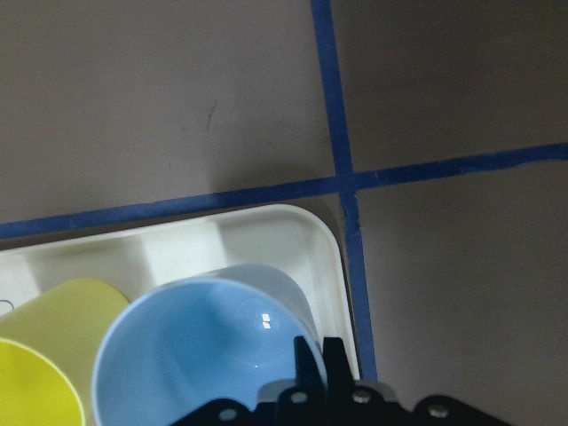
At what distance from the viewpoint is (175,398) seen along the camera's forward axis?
0.179m

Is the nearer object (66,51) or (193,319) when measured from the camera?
(193,319)

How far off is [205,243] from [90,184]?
0.077 meters

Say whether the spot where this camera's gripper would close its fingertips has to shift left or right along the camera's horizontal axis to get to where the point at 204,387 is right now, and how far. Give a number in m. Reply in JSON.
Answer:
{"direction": "left", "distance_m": 0.051}

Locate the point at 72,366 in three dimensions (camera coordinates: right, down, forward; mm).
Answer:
(-97, 69, 186)

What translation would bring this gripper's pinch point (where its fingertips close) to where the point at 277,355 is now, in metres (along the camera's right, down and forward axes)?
(-0.017, 0.018, 0.059)

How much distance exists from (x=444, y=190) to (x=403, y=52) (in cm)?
8.0

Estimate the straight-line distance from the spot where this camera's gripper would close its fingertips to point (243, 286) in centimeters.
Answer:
4.2

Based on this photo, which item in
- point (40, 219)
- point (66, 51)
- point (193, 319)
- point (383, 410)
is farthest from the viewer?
point (40, 219)

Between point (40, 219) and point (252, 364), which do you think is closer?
point (252, 364)

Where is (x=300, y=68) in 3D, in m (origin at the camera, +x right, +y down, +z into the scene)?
(0.007, -0.079, 0.222)

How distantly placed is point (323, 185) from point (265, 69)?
0.234 ft

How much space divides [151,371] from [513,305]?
0.214 meters

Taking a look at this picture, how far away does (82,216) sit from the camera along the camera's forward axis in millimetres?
252

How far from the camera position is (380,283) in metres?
0.255

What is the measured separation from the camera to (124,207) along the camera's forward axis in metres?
0.249

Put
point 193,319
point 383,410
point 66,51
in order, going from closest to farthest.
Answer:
point 383,410 < point 193,319 < point 66,51

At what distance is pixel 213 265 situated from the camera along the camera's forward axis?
254mm

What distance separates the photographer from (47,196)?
9.82 inches

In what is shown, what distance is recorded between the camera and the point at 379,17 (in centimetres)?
21.3

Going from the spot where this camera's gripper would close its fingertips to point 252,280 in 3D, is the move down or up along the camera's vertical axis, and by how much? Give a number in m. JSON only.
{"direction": "up", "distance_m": 0.029}

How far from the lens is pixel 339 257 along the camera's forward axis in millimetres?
237

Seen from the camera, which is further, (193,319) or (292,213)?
(292,213)

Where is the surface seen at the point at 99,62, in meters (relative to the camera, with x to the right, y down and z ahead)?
(-0.103, -0.084, 0.227)

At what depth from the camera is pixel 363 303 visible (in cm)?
26.0

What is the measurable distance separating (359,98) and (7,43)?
0.646ft

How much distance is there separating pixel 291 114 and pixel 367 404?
0.161 meters
